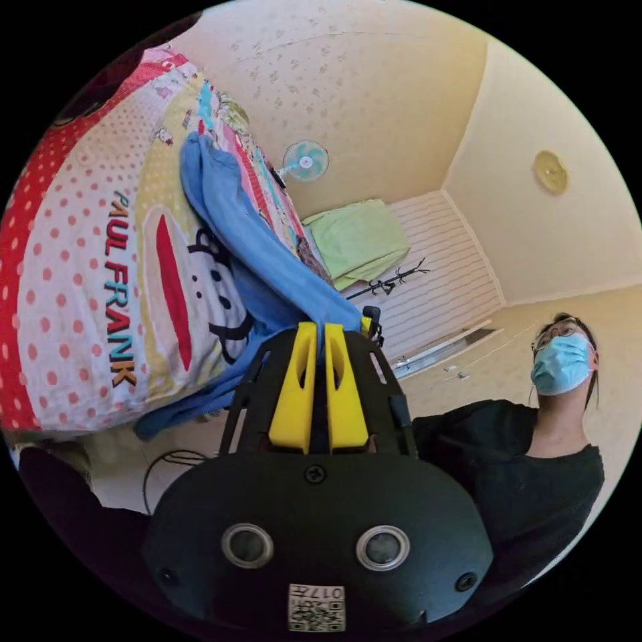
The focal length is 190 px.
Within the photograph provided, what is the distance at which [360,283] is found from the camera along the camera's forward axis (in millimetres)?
2278

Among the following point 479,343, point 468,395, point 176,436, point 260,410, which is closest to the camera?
point 260,410

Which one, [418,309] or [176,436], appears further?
[418,309]

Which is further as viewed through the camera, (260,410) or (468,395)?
(468,395)

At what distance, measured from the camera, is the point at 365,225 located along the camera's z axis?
2.01 m

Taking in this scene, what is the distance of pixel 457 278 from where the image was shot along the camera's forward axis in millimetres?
2100

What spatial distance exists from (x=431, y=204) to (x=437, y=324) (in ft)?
5.64

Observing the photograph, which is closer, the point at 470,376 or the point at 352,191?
the point at 470,376

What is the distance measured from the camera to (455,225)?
2.06 m

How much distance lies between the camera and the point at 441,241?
210.8 cm

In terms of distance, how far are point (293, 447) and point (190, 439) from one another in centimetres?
79.8

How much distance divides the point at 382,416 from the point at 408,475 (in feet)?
0.09

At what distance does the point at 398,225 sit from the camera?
2.00m

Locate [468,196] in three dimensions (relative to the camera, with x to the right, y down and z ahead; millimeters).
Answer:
(1877, -1721, 1656)

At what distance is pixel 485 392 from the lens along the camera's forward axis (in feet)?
2.52

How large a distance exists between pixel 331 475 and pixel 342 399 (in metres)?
0.03

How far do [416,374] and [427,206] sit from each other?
230.3 cm

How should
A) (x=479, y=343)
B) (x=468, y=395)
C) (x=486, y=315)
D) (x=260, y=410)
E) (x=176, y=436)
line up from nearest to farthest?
1. (x=260, y=410)
2. (x=176, y=436)
3. (x=468, y=395)
4. (x=479, y=343)
5. (x=486, y=315)

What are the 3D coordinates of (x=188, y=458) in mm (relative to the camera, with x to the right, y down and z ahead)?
(-508, 483, 486)

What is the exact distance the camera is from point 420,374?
1502 mm

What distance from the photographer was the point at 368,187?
5.904ft

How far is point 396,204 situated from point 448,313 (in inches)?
64.61

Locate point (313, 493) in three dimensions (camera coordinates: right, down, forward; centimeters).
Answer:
(-0.3, 4.7, 4.1)
